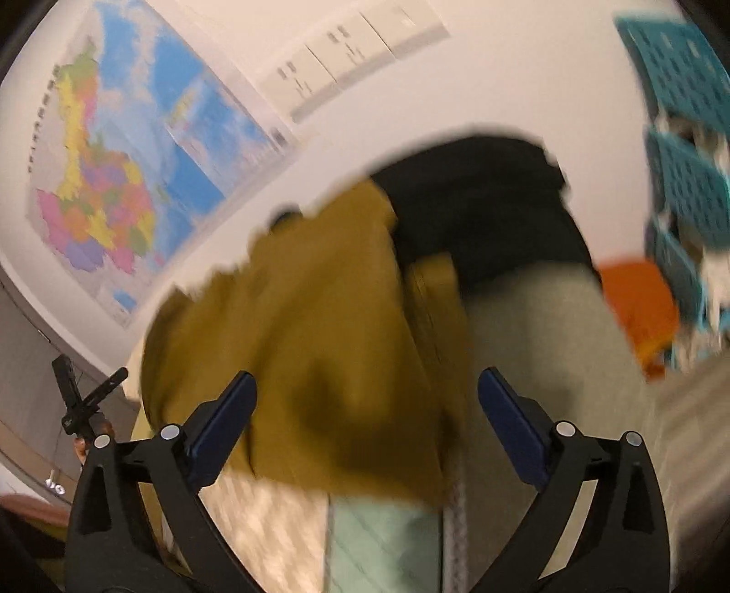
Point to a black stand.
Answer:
[65, 375]

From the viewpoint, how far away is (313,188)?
0.427 meters

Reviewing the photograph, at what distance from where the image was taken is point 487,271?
20.0 cm

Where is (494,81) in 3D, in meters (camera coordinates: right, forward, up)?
(0.181, 0.275, 0.301)

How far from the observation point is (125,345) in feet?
2.757

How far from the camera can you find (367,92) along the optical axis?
1.028ft

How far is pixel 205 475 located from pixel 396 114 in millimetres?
423

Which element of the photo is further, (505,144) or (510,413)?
(505,144)

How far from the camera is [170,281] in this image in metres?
0.584

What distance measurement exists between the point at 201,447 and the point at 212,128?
1.518 ft

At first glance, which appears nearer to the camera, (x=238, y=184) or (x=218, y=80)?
(x=218, y=80)

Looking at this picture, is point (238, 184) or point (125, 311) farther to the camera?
point (125, 311)

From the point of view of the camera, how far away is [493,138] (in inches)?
11.22

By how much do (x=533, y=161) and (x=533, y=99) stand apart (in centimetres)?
16.3

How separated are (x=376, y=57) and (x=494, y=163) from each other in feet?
0.706

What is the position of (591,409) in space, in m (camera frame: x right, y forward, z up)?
(0.128, 0.110, -0.064)

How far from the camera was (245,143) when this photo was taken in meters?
0.368

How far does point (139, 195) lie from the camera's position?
41.1cm
